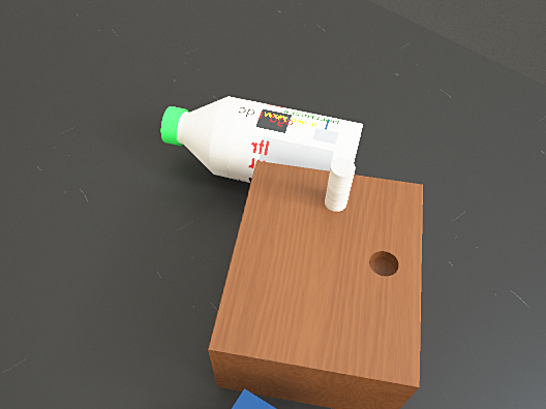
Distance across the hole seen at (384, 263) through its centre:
1.8 centimeters
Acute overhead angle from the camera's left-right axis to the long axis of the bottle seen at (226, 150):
16 degrees
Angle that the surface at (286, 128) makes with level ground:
14 degrees
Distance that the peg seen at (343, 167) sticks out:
3.4 centimeters
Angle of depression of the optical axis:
52 degrees
